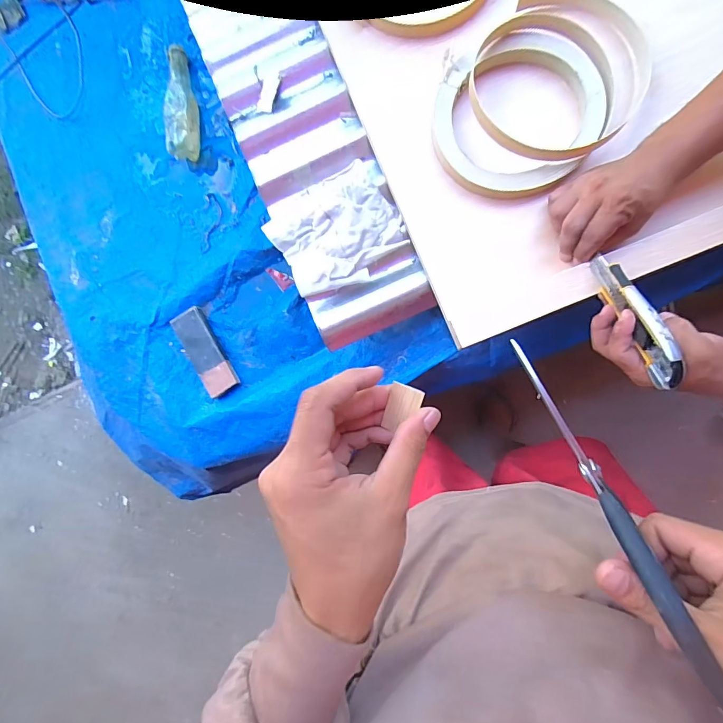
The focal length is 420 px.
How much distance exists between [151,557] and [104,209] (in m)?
1.21

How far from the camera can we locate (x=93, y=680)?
59.15 inches

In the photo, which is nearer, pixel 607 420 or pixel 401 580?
pixel 401 580

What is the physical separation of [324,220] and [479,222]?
202mm

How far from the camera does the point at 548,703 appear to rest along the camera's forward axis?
0.727 ft

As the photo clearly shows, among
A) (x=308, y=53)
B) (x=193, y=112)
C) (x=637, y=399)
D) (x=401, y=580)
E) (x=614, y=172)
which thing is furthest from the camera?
(x=637, y=399)

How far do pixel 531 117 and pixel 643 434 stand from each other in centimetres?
102.9

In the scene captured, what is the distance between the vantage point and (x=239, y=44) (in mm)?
638

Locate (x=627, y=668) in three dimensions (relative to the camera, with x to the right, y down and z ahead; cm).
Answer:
(15.8, 18.2, 24.6)

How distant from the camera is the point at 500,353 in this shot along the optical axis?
2.057ft

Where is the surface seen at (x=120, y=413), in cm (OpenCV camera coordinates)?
(-44.4, 9.6, 76.6)

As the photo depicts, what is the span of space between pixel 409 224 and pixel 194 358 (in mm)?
418

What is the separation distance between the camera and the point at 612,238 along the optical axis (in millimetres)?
460

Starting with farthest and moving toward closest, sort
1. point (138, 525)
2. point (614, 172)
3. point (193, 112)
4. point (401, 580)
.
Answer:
point (138, 525), point (193, 112), point (614, 172), point (401, 580)

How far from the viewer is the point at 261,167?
59.3 centimetres

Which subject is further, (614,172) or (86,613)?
(86,613)

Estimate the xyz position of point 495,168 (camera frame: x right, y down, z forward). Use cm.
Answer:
(16.2, -23.3, 50.2)

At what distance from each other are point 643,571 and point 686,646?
35mm

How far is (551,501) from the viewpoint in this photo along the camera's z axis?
37.5 centimetres

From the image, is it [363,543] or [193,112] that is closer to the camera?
[363,543]

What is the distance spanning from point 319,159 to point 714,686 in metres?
0.62

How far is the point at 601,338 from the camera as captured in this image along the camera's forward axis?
1.507 ft

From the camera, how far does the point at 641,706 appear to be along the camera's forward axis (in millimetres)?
229
